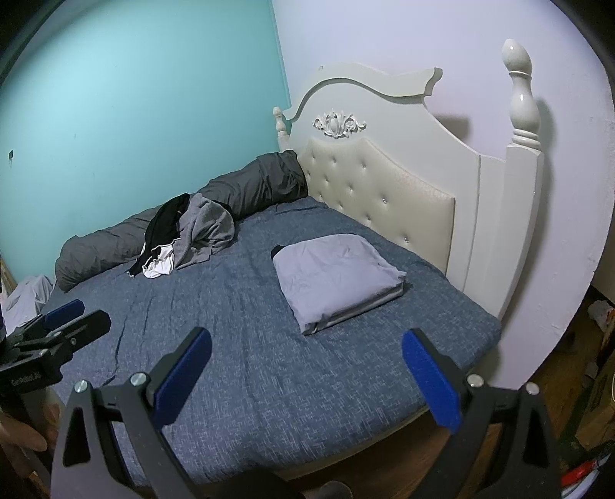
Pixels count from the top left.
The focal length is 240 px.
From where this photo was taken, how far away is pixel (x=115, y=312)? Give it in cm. 68.7
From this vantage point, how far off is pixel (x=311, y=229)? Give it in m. 0.969
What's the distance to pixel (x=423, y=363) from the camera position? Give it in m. 0.094
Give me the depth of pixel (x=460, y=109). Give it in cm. 34.6
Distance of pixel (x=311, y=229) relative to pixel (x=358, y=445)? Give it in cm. 80.4
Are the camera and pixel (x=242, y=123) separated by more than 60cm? Yes
